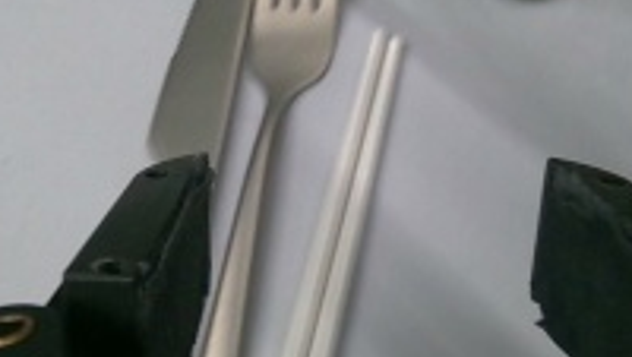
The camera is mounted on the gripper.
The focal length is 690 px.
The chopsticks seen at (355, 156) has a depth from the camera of 17.3 cm.
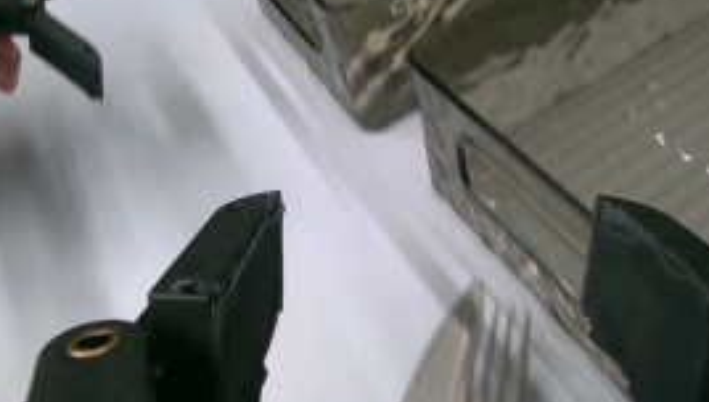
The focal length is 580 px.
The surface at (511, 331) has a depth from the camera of 21.7 cm.
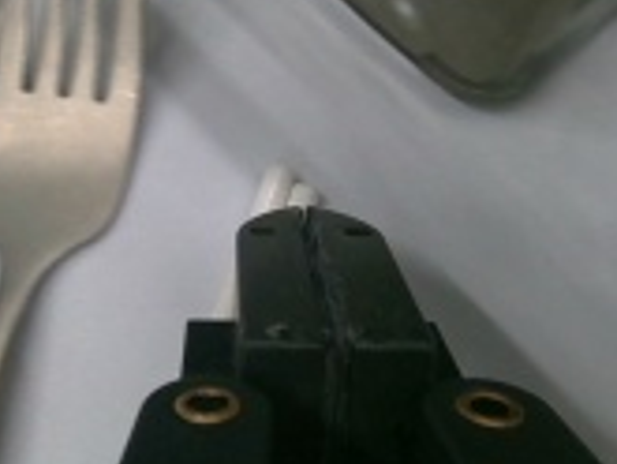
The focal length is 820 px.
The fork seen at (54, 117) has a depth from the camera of 12.2 cm.
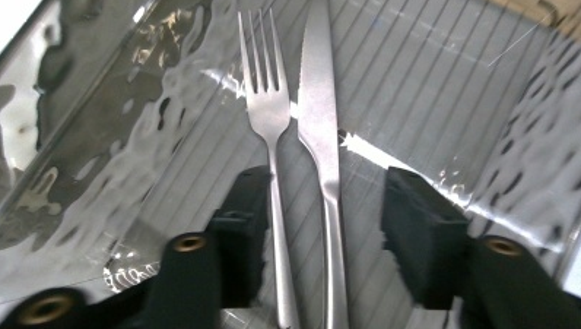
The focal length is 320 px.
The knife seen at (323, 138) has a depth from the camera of 16.8 cm.
